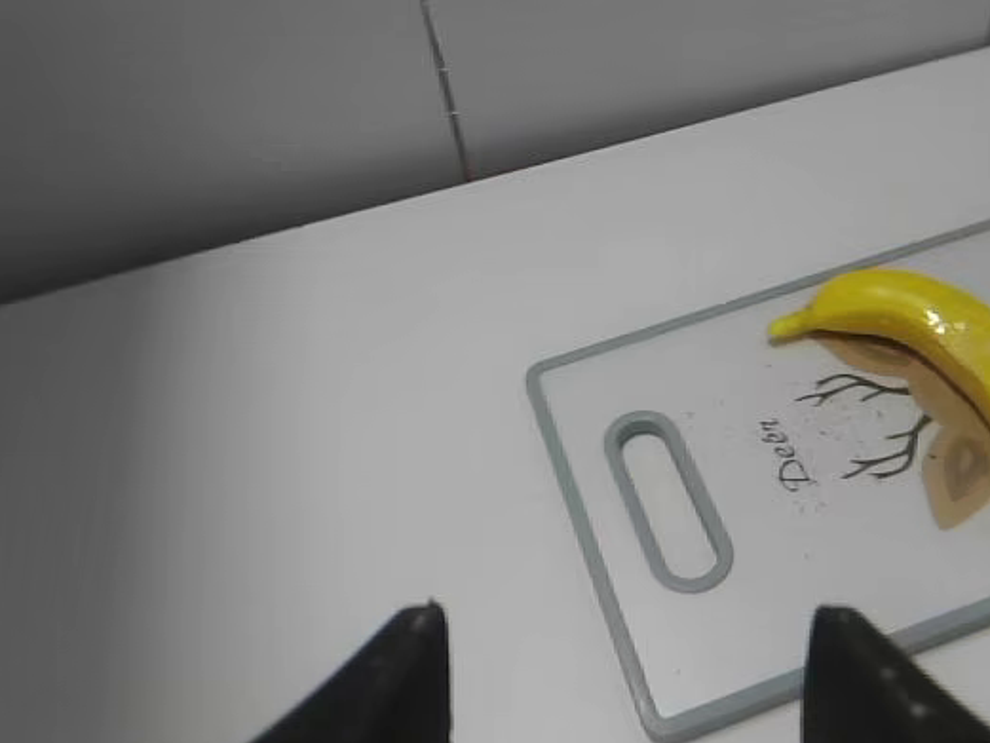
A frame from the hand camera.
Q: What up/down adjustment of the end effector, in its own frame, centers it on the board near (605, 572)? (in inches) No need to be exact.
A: 6 inches down
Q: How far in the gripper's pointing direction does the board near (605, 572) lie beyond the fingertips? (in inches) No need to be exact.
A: About 11 inches
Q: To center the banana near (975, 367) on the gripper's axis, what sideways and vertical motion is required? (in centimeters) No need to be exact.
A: 17 centimeters right and 6 centimeters down
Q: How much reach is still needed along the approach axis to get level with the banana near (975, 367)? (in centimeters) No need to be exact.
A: About 34 centimeters
